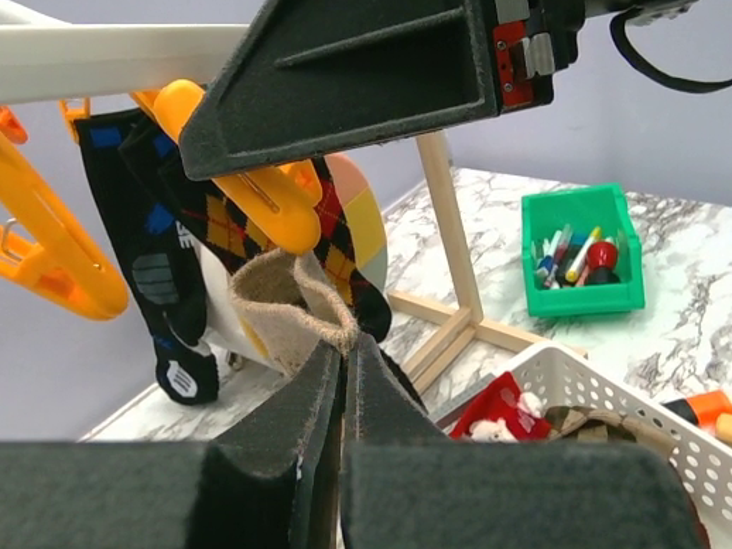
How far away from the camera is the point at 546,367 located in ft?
1.622

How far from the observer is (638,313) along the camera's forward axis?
60.8 cm

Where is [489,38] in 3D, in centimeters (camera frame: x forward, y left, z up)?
(12.6, -2.8, 5.4)

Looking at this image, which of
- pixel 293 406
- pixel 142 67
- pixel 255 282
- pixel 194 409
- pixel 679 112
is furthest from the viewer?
pixel 679 112

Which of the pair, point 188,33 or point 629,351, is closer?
point 188,33

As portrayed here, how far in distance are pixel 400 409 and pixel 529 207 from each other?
65.7cm

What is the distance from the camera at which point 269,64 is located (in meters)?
0.139

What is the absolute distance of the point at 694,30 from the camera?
0.673 m

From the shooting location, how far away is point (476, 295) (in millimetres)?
619

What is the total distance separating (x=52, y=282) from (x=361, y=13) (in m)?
0.107

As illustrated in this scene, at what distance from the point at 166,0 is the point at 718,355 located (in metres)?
0.712

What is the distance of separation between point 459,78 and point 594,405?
1.347ft

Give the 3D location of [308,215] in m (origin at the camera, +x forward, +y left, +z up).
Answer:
(0.159, 0.016, 0.017)

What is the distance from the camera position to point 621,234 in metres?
0.635

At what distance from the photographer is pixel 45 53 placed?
0.129 m

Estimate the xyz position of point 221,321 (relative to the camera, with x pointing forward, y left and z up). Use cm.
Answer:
(56.1, 14.6, -4.8)

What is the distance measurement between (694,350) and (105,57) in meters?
0.581

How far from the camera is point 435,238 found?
850 mm

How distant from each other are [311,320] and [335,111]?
53mm

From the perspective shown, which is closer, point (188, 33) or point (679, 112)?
point (188, 33)

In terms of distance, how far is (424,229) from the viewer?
2.883 feet

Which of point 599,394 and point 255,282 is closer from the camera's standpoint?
point 255,282

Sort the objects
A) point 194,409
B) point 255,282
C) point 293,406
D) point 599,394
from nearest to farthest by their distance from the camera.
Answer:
1. point 293,406
2. point 255,282
3. point 599,394
4. point 194,409
